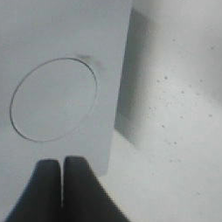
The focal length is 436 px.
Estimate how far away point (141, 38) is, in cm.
18.3
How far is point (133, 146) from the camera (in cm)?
20.1
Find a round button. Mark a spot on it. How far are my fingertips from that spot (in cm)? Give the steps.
Where the fingertips would meet: pixel (52, 190), depth ≈ 12.0 cm
Round button: pixel (53, 100), depth ≈ 15.8 cm
Forward = object depth - fingertip depth = 15.8 - 12.0 = 3.8 cm
Right of the fingertips ≈ 0.0 cm
Down from the fingertips ≈ -2.3 cm
Total distance = sqrt(forward^2 + right^2 + down^2) = sqrt(3.8^2 + 0.0^2 + (-2.3)^2) = 4.4 cm
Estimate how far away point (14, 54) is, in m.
0.142
